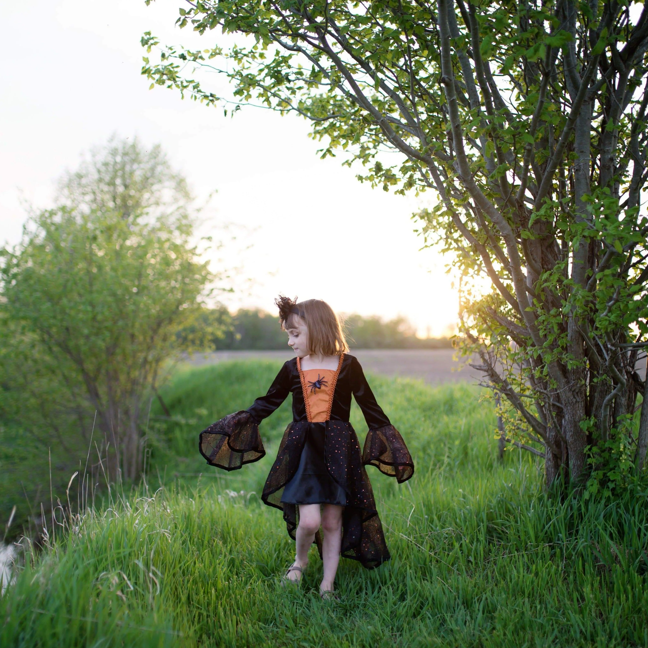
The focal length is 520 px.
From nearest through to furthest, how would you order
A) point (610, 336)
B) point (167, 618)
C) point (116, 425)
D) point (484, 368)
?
point (167, 618), point (610, 336), point (484, 368), point (116, 425)

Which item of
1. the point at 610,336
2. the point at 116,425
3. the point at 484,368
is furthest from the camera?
the point at 116,425

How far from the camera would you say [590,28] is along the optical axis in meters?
2.66

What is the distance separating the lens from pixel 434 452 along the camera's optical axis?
547cm

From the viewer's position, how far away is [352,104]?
359 centimetres

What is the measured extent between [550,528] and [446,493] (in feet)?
2.91

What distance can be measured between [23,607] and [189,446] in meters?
8.29

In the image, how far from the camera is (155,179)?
14.4m

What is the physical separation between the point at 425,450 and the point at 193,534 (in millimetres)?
3143

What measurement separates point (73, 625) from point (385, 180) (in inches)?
110

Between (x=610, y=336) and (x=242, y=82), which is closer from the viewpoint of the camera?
(x=610, y=336)

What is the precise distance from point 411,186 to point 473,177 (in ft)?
1.55

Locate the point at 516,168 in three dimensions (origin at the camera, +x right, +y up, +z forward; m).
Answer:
(1.06, 0.85, 2.88)

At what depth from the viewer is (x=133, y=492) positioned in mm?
5103

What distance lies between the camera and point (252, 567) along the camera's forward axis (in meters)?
3.02

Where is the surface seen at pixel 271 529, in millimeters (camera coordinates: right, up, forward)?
(-375, -1465, 3730)

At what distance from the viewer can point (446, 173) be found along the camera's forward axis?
3064 millimetres

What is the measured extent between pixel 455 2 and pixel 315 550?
336 cm

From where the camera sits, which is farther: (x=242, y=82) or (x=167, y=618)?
(x=242, y=82)

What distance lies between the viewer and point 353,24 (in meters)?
2.86

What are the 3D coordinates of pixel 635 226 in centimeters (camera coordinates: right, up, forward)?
(139, 44, 235)

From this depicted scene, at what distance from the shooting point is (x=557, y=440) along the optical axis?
3184mm

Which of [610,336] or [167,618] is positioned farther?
[610,336]
